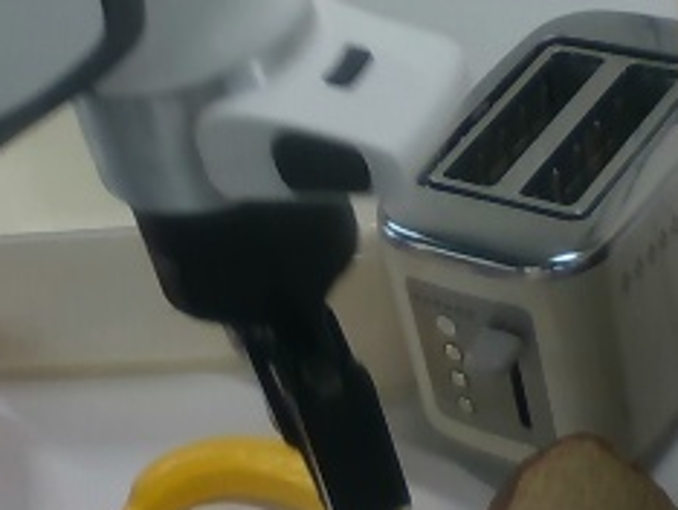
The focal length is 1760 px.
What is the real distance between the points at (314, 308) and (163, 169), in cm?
8.1
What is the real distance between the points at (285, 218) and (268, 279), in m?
0.023
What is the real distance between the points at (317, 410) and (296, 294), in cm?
4.0
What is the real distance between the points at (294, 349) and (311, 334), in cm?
0.8
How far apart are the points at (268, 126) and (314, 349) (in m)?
0.104
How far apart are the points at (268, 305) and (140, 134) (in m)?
0.083
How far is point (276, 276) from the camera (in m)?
0.594
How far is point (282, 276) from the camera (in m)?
0.594
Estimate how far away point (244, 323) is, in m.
0.603
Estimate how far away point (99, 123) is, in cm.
56.3
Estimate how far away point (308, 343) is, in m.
0.612
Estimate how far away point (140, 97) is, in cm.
54.7
